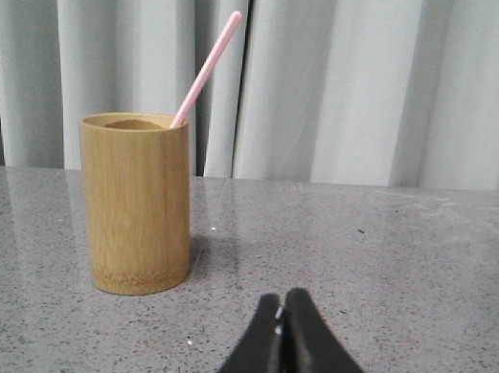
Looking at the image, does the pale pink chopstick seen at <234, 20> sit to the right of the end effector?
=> no
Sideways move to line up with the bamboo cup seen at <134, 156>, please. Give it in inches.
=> left by 4.1in
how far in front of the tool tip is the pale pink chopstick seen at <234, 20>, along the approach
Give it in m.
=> around 0.283m
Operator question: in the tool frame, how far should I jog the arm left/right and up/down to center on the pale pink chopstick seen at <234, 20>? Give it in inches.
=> left by 1.6in / up by 2.8in
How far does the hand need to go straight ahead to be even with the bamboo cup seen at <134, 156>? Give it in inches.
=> around 8.4in
